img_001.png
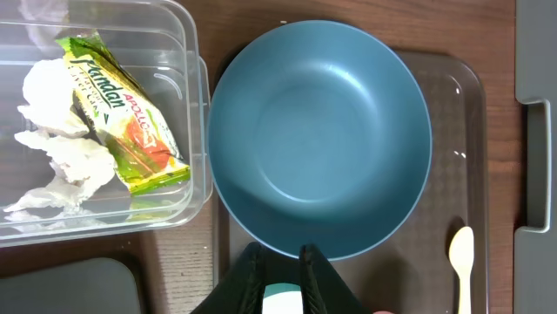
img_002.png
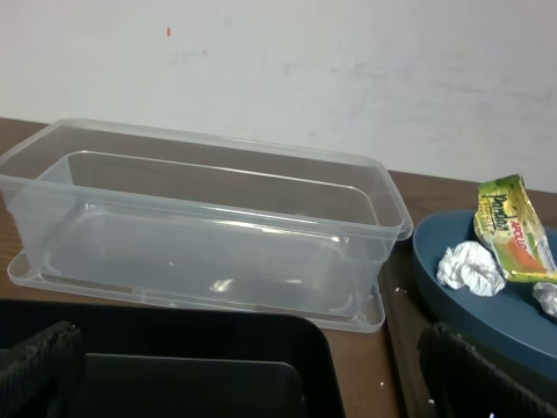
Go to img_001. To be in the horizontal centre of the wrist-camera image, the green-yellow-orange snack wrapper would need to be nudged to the right.
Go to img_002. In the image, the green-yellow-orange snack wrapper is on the right.
